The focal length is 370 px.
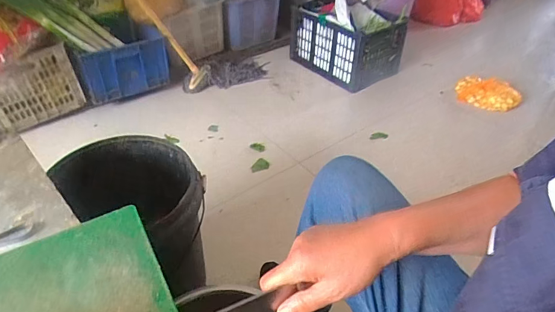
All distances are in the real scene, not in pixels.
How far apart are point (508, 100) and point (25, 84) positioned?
1.88 metres

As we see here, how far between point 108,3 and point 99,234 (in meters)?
1.30

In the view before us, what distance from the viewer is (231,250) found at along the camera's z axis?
1.04 m

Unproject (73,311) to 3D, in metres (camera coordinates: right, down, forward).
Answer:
(-0.252, 0.193, 0.463)

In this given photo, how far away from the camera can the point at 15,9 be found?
4.032ft

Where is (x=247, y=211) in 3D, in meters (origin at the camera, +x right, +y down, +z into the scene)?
(-0.094, 0.173, 1.159)

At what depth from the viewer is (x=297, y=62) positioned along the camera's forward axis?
1.90 m

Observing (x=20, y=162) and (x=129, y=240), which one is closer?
(x=129, y=240)

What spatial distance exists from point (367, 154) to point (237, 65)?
2.563 ft

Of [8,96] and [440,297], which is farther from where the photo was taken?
[8,96]

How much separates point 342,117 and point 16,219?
1.18 m

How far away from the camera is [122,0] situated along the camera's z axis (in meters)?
1.51

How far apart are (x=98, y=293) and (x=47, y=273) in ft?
0.29

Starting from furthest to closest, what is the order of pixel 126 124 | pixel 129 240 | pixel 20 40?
pixel 126 124 → pixel 20 40 → pixel 129 240

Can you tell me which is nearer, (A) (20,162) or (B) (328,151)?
(A) (20,162)

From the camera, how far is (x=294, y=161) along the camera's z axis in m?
1.34

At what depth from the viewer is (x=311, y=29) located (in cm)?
176.7

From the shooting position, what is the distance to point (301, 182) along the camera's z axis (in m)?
1.27

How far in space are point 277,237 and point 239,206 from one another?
164 millimetres

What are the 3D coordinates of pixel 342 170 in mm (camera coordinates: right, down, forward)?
(99, 22, 567)

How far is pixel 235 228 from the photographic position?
3.619ft

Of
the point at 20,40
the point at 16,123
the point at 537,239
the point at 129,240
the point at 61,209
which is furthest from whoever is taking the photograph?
the point at 16,123

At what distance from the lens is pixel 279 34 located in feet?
8.26
